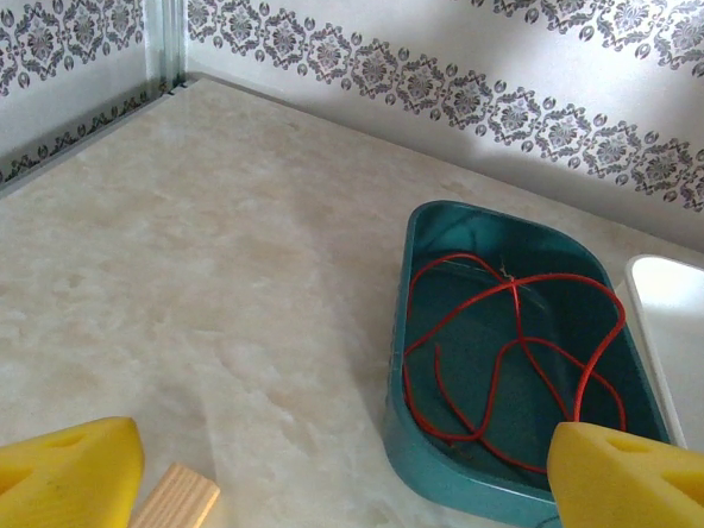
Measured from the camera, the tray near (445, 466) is 0.22 m away.
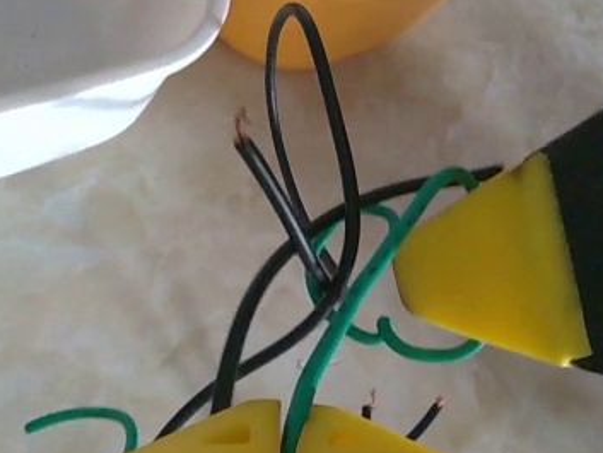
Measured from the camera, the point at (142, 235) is 0.23 m away.
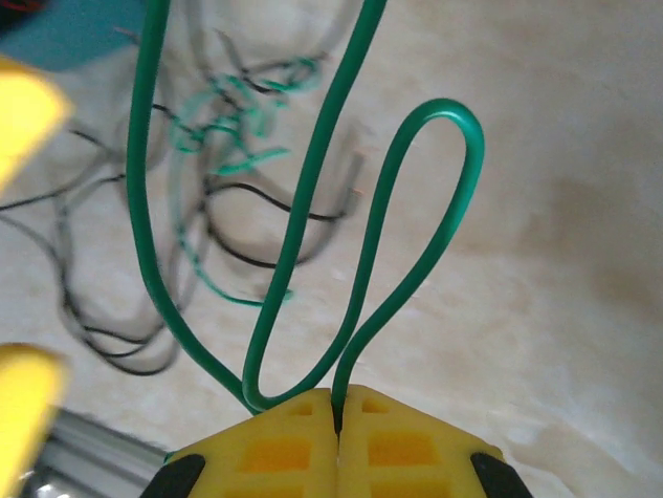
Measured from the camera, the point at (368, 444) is 0.07 m away.
